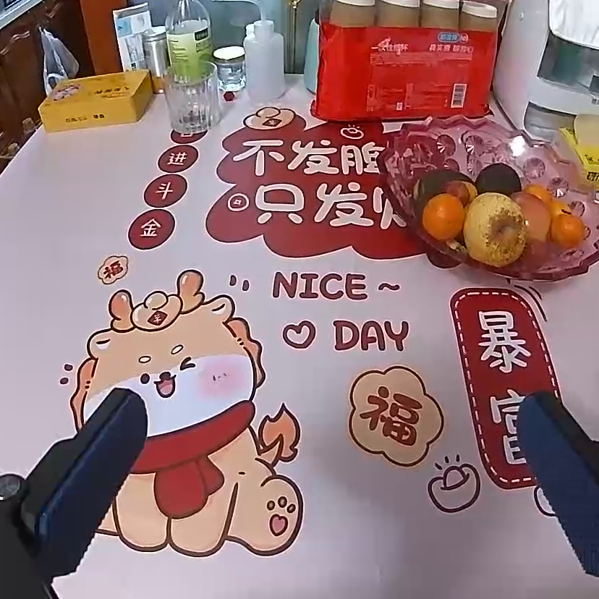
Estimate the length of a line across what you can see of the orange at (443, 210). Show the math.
True span ≈ 4.4 cm
Edges: (437, 239), (448, 194)
Span in the image = sqrt((448 - 437)^2 + (239 - 194)^2) = 46 px
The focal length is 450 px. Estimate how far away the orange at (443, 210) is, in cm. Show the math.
Depth = focal length * true span / span in the image = 450 * 4.4 / 46 = 43.0 cm
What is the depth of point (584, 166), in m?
0.53
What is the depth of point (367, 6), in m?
0.51
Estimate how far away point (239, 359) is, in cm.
37.5
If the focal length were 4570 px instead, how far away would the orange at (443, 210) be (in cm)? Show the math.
Depth = focal length * true span / span in the image = 4570 * 4.4 / 46 = 437.1 cm
